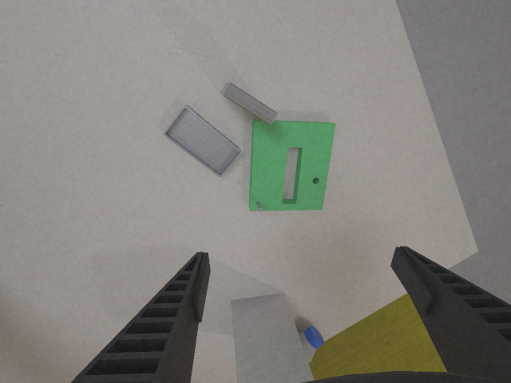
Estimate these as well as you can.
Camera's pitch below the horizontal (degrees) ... 67
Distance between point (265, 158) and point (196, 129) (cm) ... 8
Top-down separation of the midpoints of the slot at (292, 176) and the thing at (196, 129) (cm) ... 11
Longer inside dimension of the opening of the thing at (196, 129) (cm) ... 8
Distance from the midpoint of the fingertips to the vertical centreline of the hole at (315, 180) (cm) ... 9
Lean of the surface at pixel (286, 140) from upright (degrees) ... 90
